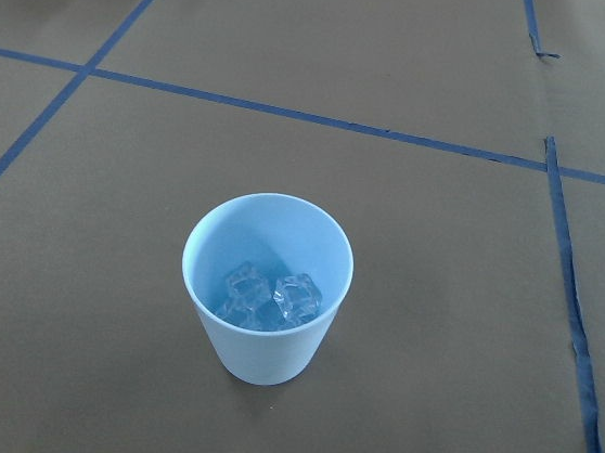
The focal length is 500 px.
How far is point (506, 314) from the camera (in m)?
0.315
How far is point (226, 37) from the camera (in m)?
0.492
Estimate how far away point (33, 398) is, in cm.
26.1
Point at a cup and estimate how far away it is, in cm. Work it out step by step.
Pixel: (275, 231)
Opposite edges: (220, 359), (300, 199)
Apparent size = √((300 − 220)² + (359 − 199)²) = 179 px
Physical size ≈ 9.1 cm
Distance = focal length × physical size / apparent size = 500 × 9.1 / 179 = 25.4 cm
